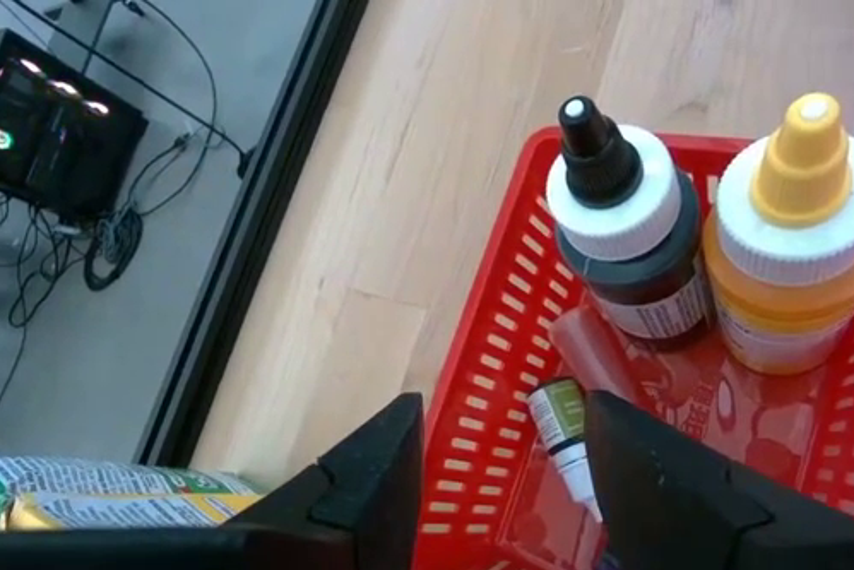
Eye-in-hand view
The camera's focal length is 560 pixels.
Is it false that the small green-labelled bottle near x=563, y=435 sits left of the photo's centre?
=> yes
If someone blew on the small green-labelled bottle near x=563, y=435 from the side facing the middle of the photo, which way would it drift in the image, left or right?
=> right
